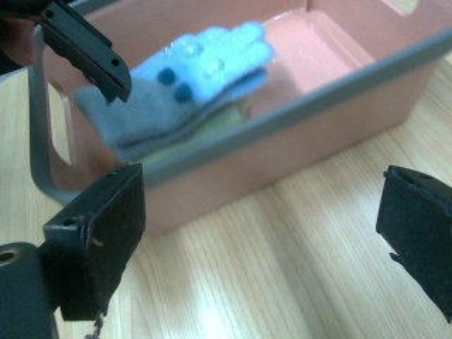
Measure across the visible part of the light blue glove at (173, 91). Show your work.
True size ≈ 11.9 cm
Opposite edges: (97, 131), (266, 43)
Size in the image = √((266 - 97)² + (131 - 43)²) = 191 px
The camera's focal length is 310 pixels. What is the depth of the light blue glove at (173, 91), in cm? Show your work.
Depth = focal length · true size / size in the image = 310 · 11.9 / 191 = 19.3 cm
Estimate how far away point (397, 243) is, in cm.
8.6
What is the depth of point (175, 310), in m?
0.202
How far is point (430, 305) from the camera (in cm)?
17.5
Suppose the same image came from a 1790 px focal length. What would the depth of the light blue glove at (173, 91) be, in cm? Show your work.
Depth = focal length · true size / size in the image = 1790 · 11.9 / 191 = 111.5 cm
